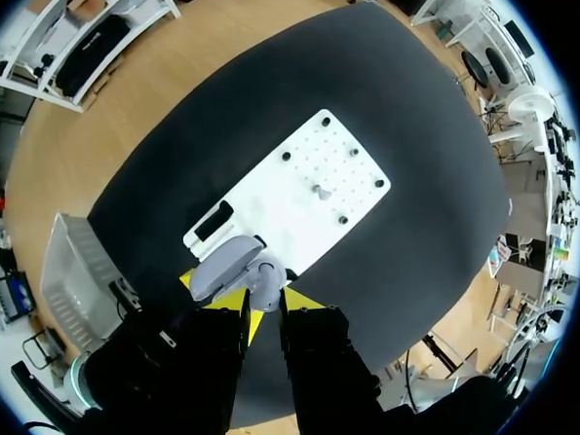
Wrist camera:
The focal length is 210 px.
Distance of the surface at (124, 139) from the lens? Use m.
Approx. 0.94 metres.

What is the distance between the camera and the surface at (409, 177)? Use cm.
Approx. 30 centimetres.

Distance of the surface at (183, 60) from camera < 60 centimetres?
No.

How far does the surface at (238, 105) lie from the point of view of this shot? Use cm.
Approx. 28 centimetres.

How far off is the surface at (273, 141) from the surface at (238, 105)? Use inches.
Approx. 3 inches.

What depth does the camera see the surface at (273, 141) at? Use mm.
Approx. 286 millimetres.

